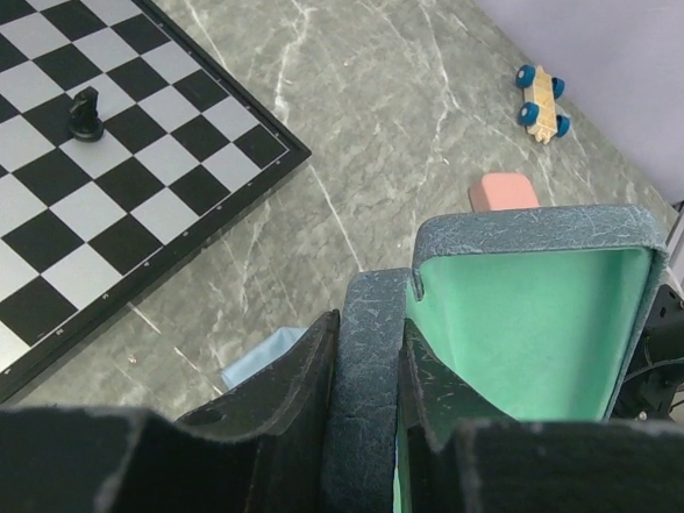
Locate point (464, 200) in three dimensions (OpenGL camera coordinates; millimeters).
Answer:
(134, 61, -539)

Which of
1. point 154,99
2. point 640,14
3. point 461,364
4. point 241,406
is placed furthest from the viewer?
point 640,14

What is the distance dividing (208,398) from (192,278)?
95mm

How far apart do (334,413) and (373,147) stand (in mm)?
469

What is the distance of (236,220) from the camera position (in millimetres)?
442

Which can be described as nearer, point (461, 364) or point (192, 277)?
point (461, 364)

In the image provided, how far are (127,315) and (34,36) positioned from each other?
0.238 metres

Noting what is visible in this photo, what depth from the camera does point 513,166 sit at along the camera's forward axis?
1.922 ft

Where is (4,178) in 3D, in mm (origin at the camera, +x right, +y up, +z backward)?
(-235, 54, -374)

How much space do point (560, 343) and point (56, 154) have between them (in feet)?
1.244

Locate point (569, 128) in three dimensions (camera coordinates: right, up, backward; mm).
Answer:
(308, 173, -654)

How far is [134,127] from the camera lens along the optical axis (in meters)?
0.422

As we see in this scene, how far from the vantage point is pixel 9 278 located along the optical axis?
0.350 meters

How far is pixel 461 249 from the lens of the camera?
133 millimetres

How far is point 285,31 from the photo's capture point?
546 mm

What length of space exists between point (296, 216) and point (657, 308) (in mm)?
436

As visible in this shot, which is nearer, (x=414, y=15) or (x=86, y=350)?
(x=86, y=350)

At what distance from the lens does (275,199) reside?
46.3 centimetres

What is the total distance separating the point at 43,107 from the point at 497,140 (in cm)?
45.6

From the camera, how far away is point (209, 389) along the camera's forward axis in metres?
0.381

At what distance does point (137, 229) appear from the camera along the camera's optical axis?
390 millimetres

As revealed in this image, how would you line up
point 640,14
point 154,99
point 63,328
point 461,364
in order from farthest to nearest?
point 640,14
point 154,99
point 63,328
point 461,364

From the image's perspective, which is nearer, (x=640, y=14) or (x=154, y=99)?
(x=154, y=99)
